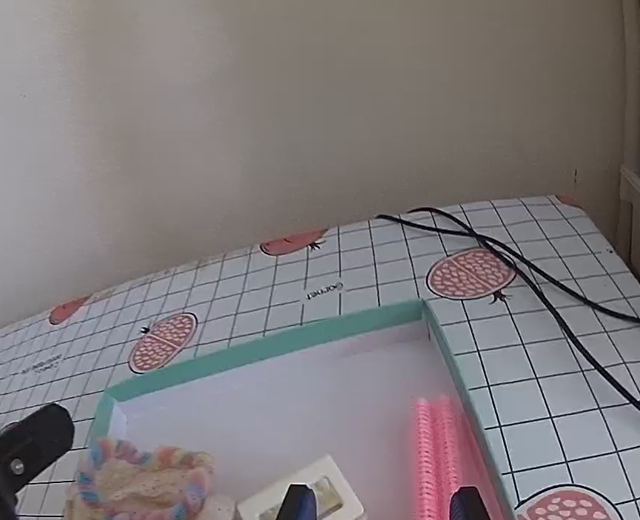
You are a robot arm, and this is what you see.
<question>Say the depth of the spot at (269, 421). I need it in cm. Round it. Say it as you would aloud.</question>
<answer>twenty-six centimetres</answer>
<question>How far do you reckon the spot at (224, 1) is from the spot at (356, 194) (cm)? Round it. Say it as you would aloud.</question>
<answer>twenty-five centimetres</answer>
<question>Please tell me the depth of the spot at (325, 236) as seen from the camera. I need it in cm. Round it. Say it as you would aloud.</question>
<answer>forty-three centimetres</answer>
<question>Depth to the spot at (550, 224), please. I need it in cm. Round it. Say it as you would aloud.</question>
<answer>thirty-six centimetres</answer>
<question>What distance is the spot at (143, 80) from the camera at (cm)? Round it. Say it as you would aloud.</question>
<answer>forty-three centimetres</answer>
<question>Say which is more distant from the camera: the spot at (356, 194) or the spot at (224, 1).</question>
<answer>the spot at (356, 194)</answer>
